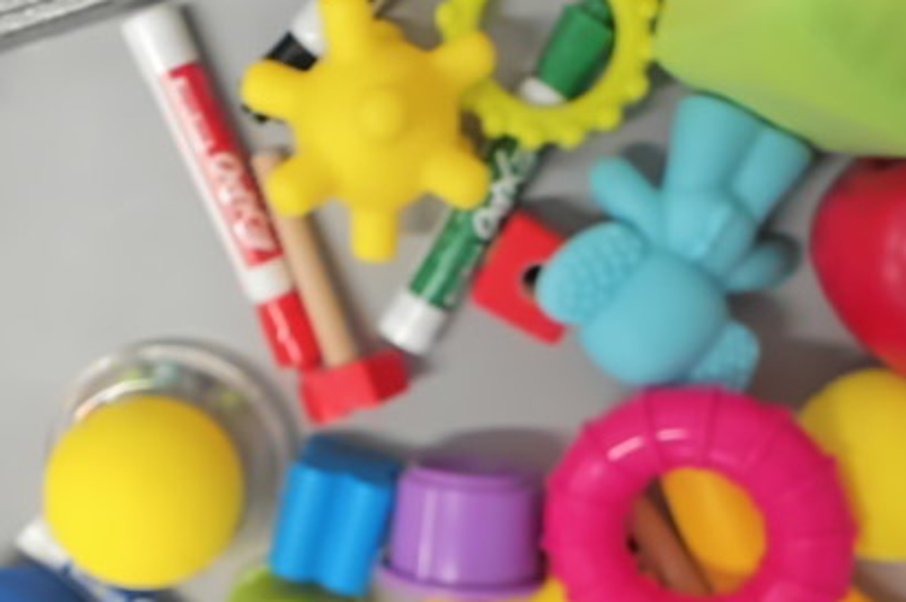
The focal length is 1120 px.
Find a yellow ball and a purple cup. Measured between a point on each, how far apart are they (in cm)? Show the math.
Yellow ball: pixel (145, 485), depth: about 34.8 cm
Purple cup: pixel (466, 541), depth: about 36.0 cm
Gap across the image: about 10.1 cm
Depth gap = 36.0 - 34.8 = 1.2 cm
Straight-line distance = sqrt(gap across the image^2 + depth gap^2) = sqrt(10.1^2 + 1.2^2) = 10.2 cm
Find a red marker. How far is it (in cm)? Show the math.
Pixel: (160, 38)
Edge pixels: (148, 13), (309, 367)
Span in the image = sqrt((309 - 148)^2 + (367 - 13)^2) = 389 px
Actual span: about 12.0 cm
Distance from the camera = focal length * actual span / span in the image = 1120 * 12.0 / 389 = 34.6 cm
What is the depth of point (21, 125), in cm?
37.1
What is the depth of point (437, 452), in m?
0.401
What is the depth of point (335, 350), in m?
0.375
